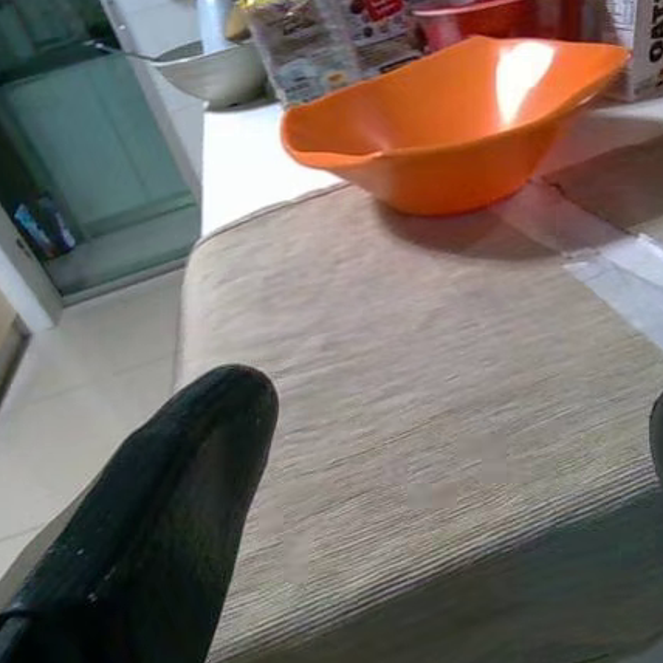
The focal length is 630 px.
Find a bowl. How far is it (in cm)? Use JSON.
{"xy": [488, 11], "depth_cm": 42.6}
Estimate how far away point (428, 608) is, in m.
0.183
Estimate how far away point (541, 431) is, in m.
0.210
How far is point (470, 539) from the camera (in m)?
0.184
